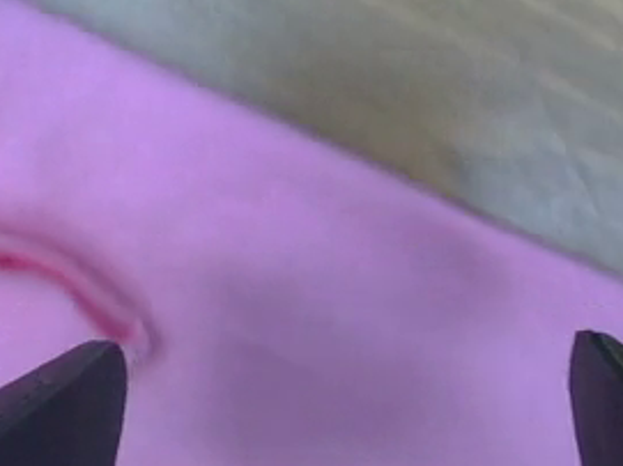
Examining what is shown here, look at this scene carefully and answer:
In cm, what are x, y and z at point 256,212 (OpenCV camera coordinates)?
(-1.1, -0.4, 18.3)

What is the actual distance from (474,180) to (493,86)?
0.76 inches

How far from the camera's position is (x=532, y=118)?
0.183 m

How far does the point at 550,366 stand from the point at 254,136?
78mm

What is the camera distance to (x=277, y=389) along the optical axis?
188 millimetres

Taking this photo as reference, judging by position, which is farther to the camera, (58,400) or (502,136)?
(502,136)

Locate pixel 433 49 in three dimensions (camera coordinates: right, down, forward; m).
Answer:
(0.024, -0.037, 0.181)

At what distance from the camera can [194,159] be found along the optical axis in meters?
0.181

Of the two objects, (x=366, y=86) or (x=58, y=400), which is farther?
(x=366, y=86)

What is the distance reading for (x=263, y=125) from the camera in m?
0.181

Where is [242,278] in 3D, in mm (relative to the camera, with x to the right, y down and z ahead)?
(-14, 9, 185)

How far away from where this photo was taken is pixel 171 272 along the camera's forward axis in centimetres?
18.4

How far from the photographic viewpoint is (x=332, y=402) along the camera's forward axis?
0.189 m

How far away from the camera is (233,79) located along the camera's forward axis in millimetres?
181

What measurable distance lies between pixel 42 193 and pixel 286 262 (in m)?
0.049

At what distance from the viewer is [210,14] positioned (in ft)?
0.586

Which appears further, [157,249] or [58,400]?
[157,249]

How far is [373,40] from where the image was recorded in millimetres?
180

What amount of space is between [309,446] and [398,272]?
0.135ft

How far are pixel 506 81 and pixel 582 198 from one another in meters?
0.029

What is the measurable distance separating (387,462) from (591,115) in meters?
0.084
